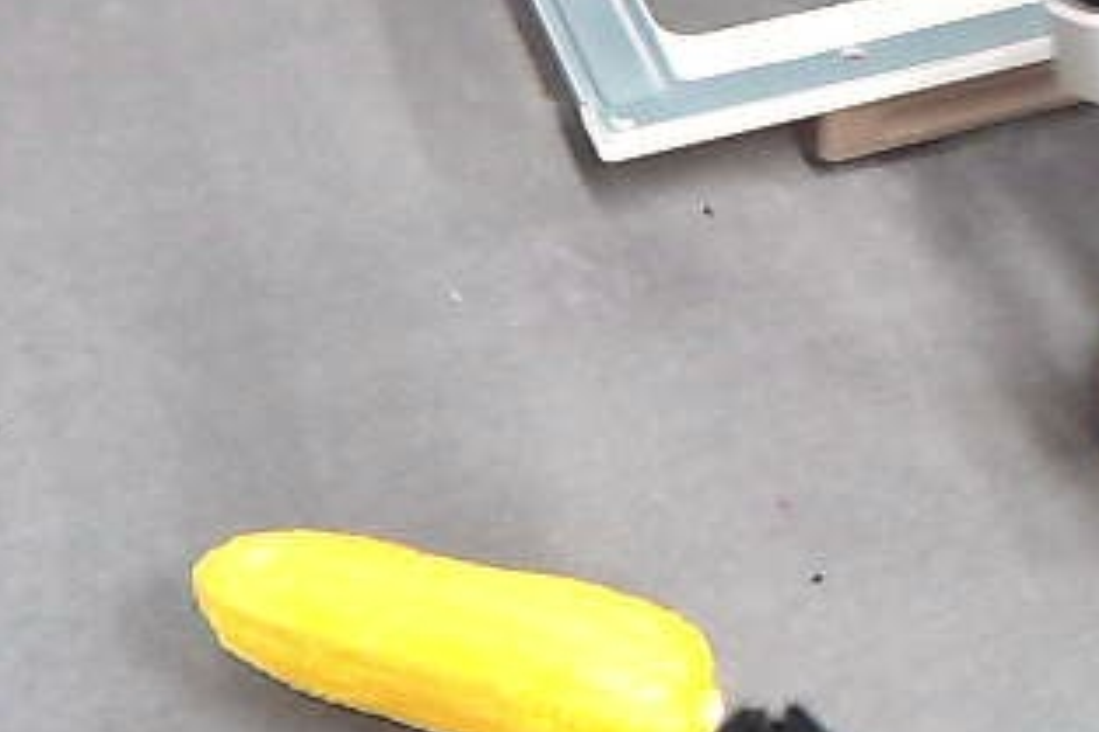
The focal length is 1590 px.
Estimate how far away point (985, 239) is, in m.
0.503
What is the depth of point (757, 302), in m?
0.483
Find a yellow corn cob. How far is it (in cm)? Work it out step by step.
Pixel: (568, 674)
Edge pixels: (431, 729), (481, 565)
Span in pixels = √((481 − 431)² + (729 − 565)²) = 171 px
Real span ≈ 4.0 cm
Depth = focal length × real span ÷ span in pixels = 1590 × 4.0 ÷ 171 = 37.2 cm
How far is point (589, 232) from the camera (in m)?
0.495
